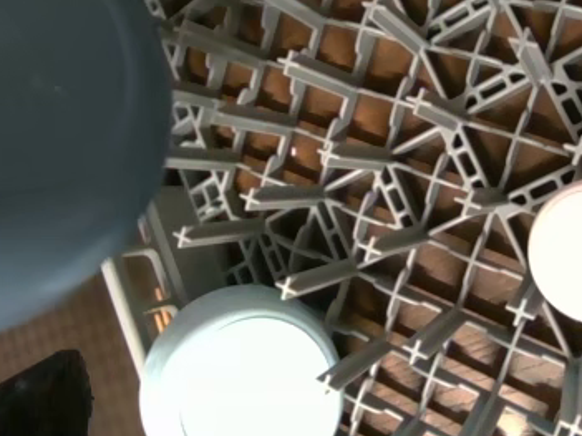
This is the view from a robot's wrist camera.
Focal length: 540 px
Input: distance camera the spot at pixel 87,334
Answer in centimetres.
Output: Looks like 50.0cm.
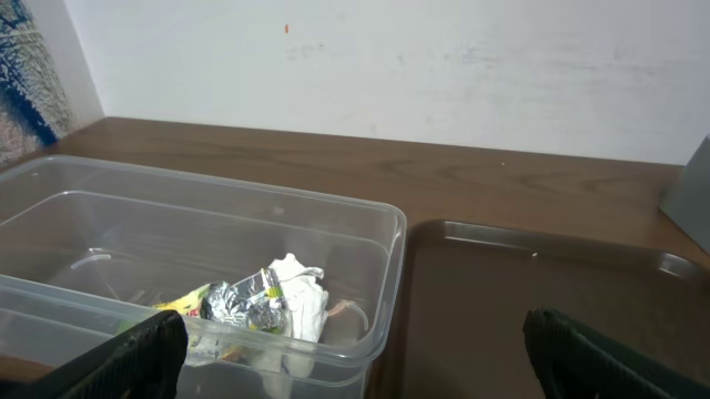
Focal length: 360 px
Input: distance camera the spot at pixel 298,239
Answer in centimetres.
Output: Looks like 29.6cm.
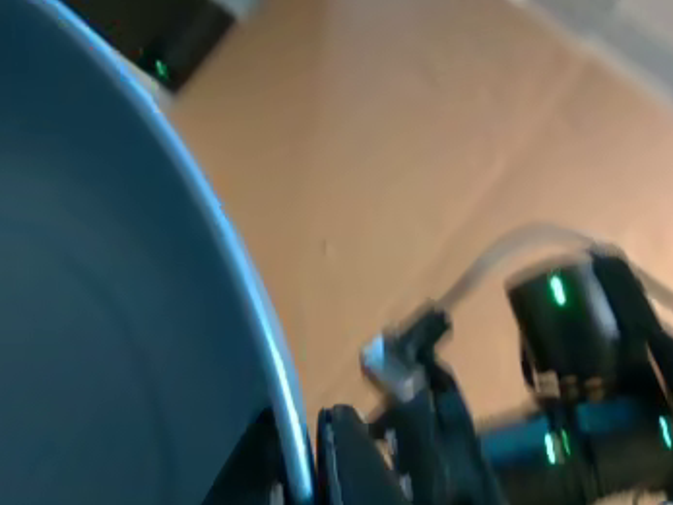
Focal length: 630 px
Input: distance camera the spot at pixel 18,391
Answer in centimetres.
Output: Looks like 13.6cm.
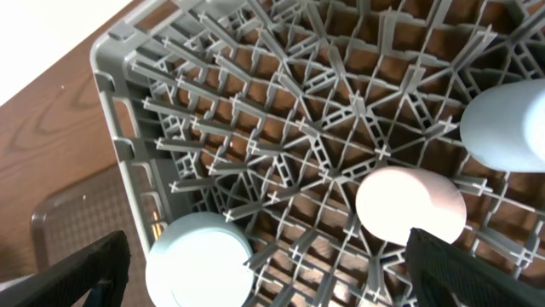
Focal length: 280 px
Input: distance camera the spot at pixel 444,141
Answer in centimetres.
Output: Looks like 28.3cm.
